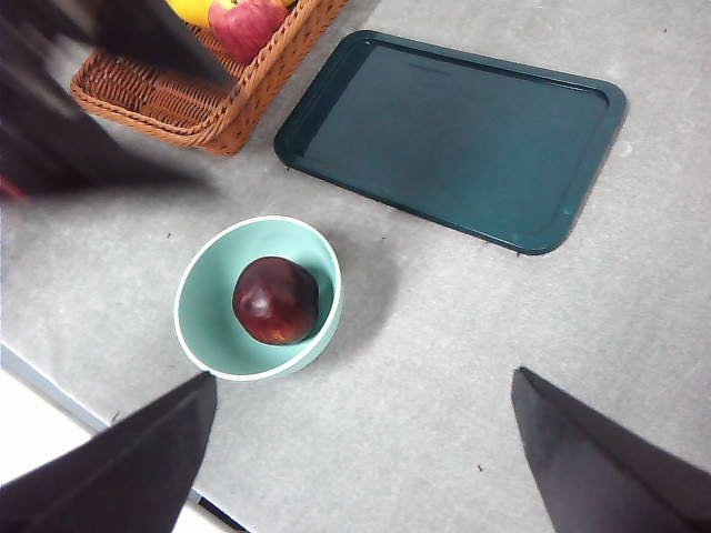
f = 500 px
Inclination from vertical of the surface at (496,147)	90°
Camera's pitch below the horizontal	61°
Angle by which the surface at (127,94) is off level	60°
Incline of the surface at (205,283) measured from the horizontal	63°
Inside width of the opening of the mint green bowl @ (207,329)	0.12 m
